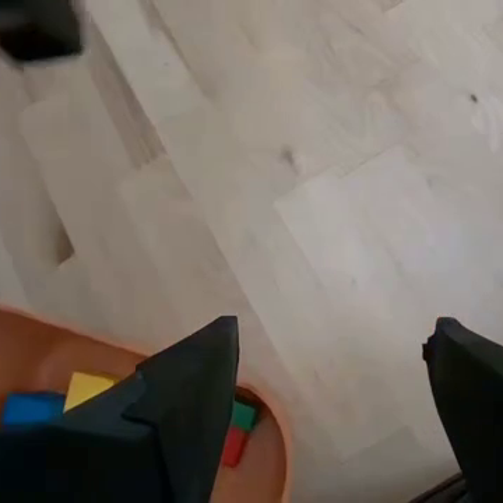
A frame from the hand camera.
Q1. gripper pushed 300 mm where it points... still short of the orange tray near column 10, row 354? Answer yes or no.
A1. no

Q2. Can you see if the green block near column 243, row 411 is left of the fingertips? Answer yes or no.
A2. yes

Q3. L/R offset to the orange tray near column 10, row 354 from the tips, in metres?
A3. Maybe 0.191 m left.

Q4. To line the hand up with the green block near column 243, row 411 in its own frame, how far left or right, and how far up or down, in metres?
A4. Move 0.041 m left and 0.122 m down.

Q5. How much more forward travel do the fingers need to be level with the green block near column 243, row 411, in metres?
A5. 0.119 m from the fingertips.

